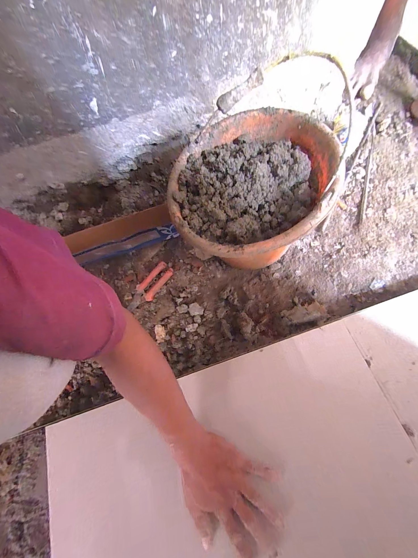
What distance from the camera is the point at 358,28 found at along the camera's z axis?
1.517 ft

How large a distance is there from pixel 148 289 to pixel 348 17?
71.3cm

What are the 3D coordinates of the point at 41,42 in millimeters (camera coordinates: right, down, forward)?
(-264, -371, 334)

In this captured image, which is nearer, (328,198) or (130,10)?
(328,198)

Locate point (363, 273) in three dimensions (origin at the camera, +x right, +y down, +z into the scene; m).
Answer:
(0.337, -0.012, 0.463)

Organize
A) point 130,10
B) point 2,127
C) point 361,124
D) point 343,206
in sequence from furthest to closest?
point 361,124 > point 343,206 > point 2,127 > point 130,10

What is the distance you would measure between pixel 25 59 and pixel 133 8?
0.193 metres

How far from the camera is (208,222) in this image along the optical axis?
0.329 m

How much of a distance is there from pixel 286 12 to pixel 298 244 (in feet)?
1.444

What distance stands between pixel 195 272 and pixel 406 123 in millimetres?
741

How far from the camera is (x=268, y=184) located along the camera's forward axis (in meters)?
0.337

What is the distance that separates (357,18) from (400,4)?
1.210 feet

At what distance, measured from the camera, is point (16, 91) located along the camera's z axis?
376 millimetres

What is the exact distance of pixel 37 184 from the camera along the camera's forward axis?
1.757ft

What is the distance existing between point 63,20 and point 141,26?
0.114 m

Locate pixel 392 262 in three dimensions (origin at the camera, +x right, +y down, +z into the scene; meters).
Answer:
(0.406, -0.037, 0.469)

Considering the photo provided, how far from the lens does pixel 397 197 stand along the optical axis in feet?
1.745

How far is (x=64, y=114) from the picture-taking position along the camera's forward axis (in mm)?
424

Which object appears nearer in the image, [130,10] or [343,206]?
[130,10]

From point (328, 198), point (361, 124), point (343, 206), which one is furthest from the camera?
point (361, 124)

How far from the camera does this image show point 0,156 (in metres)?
0.463

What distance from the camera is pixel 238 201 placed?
0.336 m
